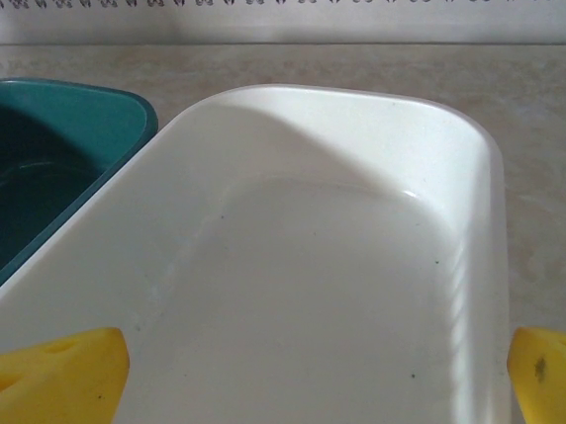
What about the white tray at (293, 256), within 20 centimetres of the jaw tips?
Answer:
yes
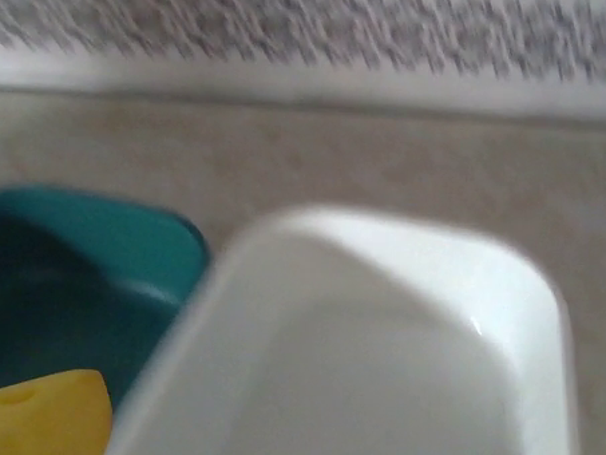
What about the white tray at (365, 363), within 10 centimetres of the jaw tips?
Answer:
no
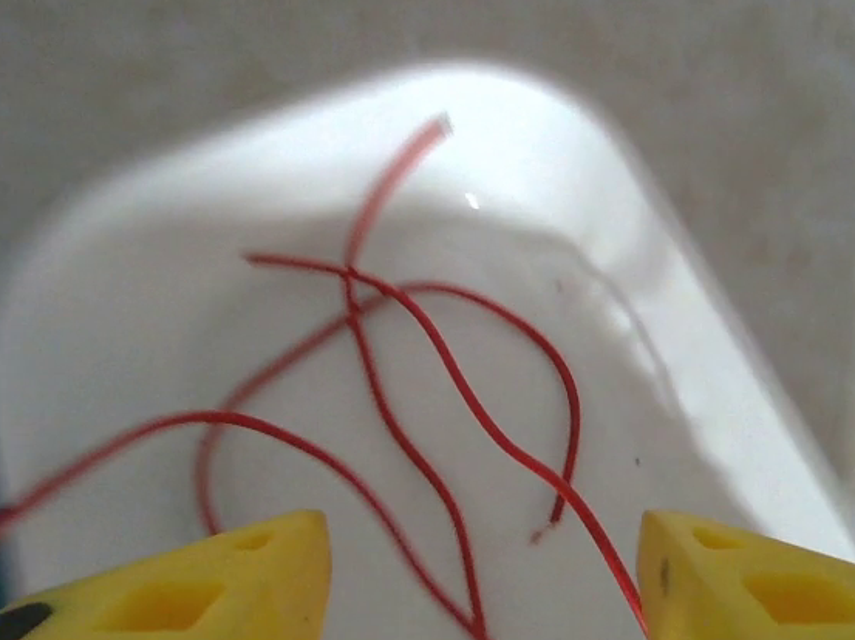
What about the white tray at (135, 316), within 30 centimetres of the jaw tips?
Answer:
yes
